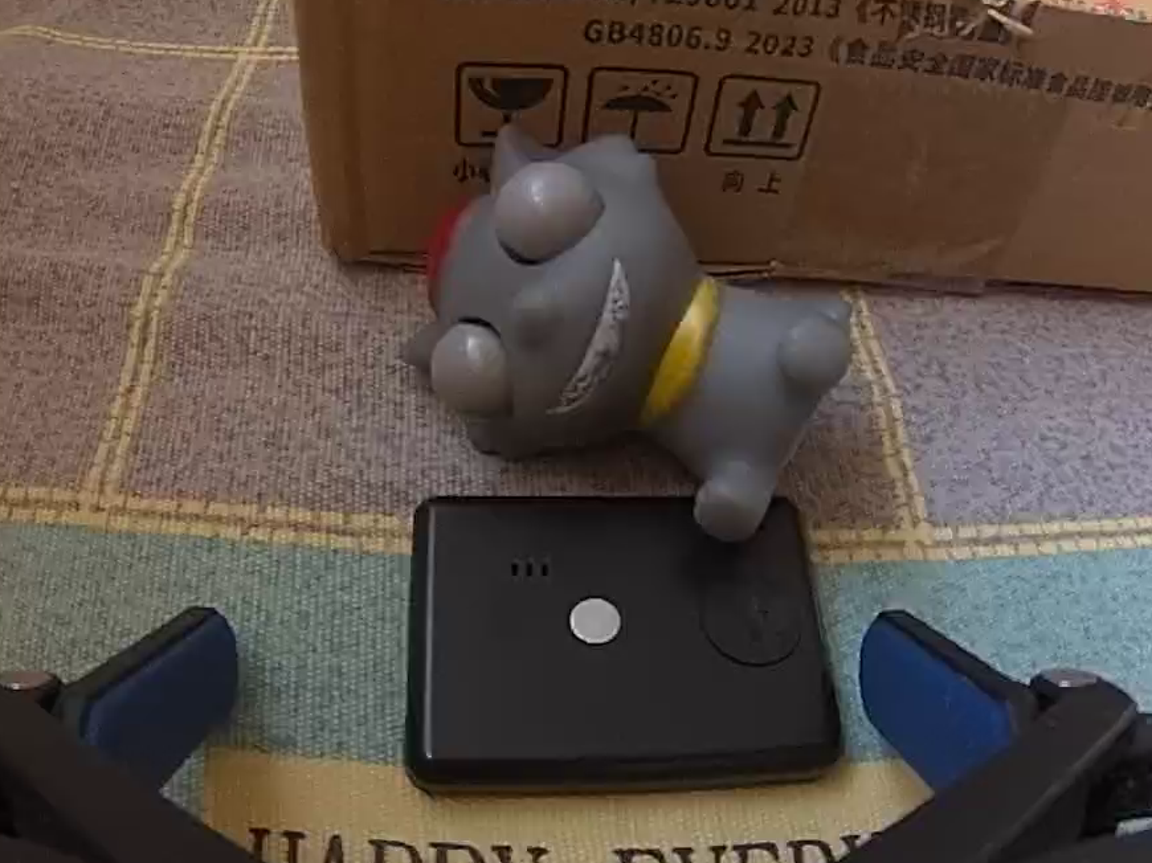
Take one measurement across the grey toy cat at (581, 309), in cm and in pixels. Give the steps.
Real span ≈ 7.0 cm
Edge pixels: (442, 231), (801, 434)
Apparent span = √((801 − 442)² + (434 − 231)²) = 412 px
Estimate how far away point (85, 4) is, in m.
0.27
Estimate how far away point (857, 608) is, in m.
0.17
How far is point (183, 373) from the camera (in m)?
0.19
